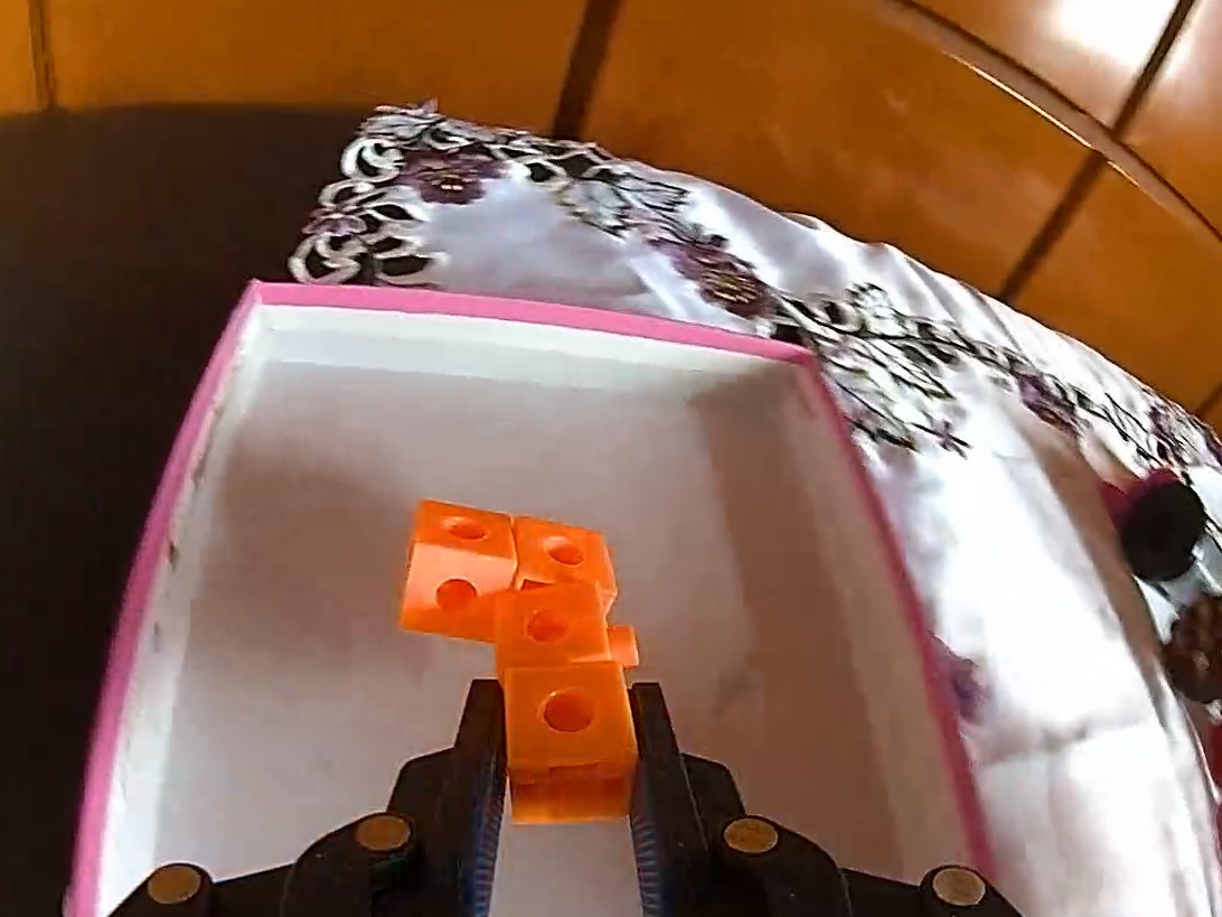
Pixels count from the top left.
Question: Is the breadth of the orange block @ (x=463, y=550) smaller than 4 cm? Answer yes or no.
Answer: Yes

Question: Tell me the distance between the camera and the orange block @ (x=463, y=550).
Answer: 12.2 cm

